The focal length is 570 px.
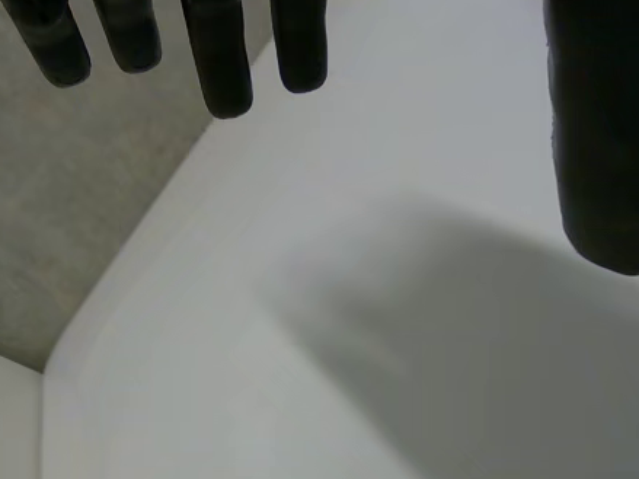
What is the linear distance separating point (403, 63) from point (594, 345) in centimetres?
23.9

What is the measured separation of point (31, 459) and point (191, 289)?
0.227 metres

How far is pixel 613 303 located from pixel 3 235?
60.5 centimetres

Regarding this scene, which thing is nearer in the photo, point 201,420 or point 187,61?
point 201,420

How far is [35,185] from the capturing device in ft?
1.980

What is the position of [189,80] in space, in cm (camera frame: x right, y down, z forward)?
(-14.7, -18.0, 64.3)

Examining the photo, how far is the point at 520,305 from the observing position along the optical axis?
204mm

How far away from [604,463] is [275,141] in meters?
0.351

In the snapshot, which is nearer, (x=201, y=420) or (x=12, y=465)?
(x=201, y=420)

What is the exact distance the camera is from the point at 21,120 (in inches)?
22.87

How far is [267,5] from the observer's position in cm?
65.4

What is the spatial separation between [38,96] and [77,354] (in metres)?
0.269

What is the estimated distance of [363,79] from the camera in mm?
397

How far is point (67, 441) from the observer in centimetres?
46.4

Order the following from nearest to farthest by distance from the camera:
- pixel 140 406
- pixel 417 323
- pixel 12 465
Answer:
pixel 417 323, pixel 140 406, pixel 12 465

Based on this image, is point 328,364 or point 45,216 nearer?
point 328,364

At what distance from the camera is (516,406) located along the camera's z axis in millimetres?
186

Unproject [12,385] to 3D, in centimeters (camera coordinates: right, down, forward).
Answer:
(-31.7, 15.0, 58.0)

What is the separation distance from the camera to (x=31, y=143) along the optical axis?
1.940 ft

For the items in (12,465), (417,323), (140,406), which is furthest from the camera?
(12,465)

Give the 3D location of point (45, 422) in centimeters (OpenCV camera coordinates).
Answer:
(-25.9, 17.4, 53.4)

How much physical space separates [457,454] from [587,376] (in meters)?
0.050

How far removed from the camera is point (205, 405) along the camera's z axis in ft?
1.065
